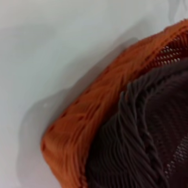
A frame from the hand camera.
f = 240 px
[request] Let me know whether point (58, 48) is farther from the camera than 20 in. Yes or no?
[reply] No.
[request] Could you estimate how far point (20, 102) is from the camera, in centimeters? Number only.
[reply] 20.4
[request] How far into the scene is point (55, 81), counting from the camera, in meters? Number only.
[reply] 0.230
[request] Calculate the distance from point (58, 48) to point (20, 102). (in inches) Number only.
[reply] 2.4
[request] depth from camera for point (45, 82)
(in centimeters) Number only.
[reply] 22.1
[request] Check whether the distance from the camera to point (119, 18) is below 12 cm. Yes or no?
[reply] No.
